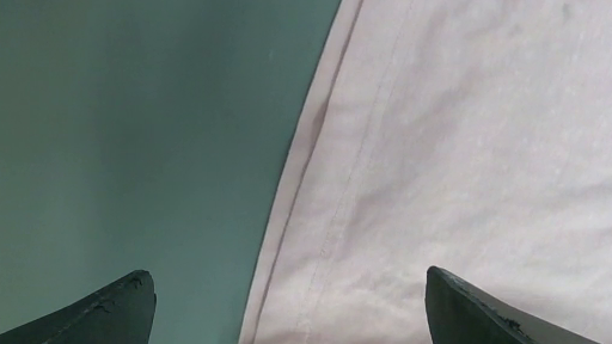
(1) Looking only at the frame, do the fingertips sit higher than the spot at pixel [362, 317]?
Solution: Yes.
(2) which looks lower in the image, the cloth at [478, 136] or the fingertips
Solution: The fingertips.
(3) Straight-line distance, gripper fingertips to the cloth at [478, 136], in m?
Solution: About 0.121 m.
